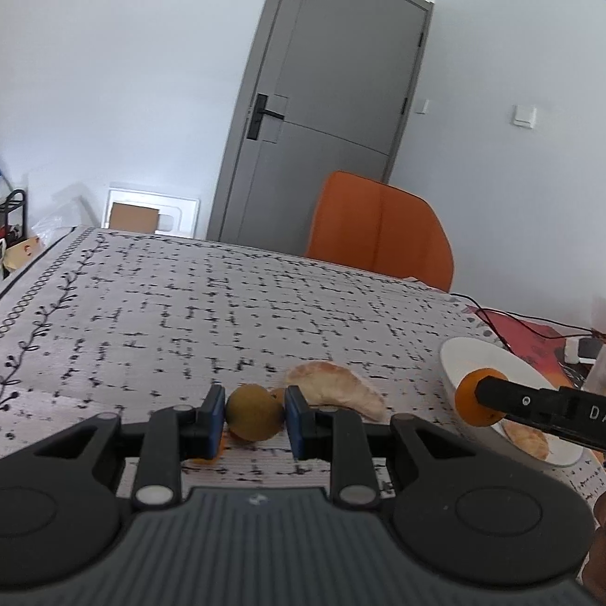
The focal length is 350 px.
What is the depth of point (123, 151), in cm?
146.0
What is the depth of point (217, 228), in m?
1.72
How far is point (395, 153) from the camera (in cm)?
162.9
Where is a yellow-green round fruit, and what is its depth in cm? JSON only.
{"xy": [253, 411], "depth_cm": 12.8}
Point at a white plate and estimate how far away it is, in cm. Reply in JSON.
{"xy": [463, 354], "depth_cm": 34.1}
